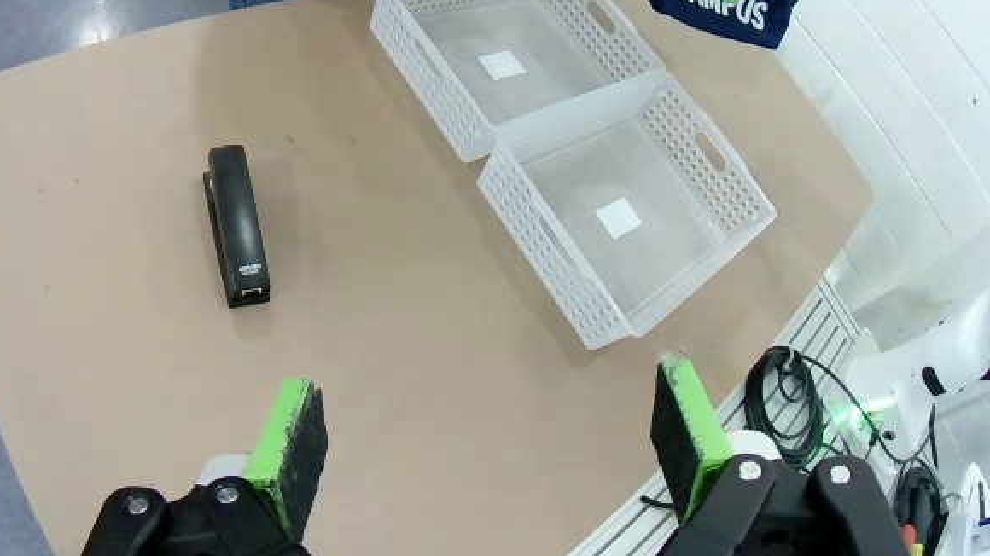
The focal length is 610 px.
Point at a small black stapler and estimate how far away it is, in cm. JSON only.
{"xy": [229, 191], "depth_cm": 42.7}
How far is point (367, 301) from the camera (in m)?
0.483
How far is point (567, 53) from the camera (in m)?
0.746
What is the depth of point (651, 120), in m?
0.726
